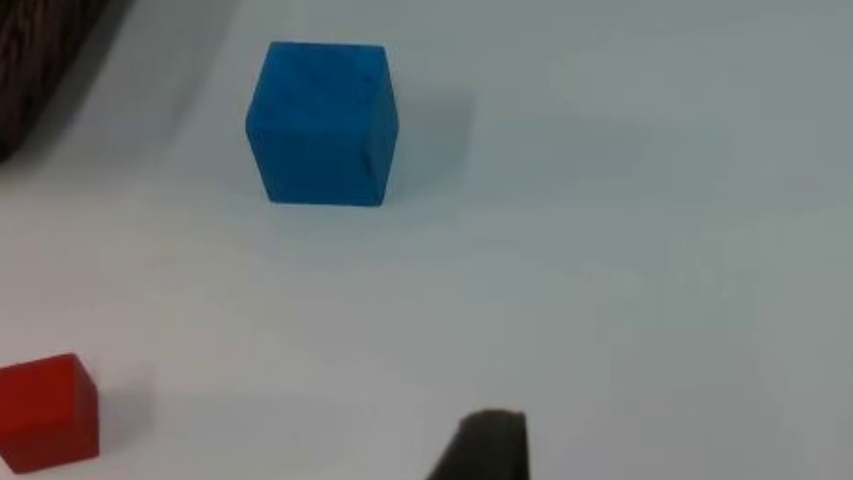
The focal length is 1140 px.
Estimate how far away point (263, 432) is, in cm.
42.7
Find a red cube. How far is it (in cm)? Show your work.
Position in the image: (42, 413)
Edges: (31, 362), (53, 465)
Apparent size = √((53 − 31)² + (465 − 362)²) = 105 px
Actual size ≈ 3.8 cm
Distance = focal length × actual size / apparent size = 1140 × 3.8 / 105 = 41.3 cm
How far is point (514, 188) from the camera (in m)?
0.504
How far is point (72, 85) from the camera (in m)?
0.541
